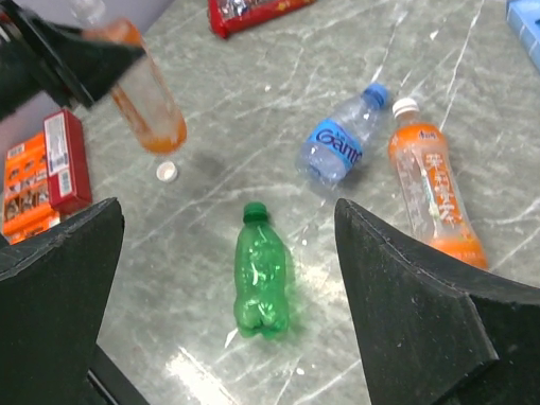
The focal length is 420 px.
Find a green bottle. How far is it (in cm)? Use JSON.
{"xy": [260, 307], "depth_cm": 42.9}
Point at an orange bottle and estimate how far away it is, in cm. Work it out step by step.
Pixel: (418, 146)
Opposite edges: (404, 196), (454, 180)
Size in the image = √((454 - 404)² + (196 - 180)²) = 52 px
True size ≈ 5.2 cm
Depth = focal length · true size / size in the image = 420 · 5.2 / 52 = 42.0 cm
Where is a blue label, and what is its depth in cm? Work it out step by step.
Pixel: (329, 134)
Opposite edges: (316, 127), (358, 159)
Size in the image = √((358 - 316)² + (159 - 127)²) = 53 px
True size ≈ 6.3 cm
Depth = focal length · true size / size in the image = 420 · 6.3 / 53 = 49.9 cm
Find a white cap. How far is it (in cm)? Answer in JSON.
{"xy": [401, 106], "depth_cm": 50.9}
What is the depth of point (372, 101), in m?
0.55
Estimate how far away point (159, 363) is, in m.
0.49
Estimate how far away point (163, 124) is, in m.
0.51
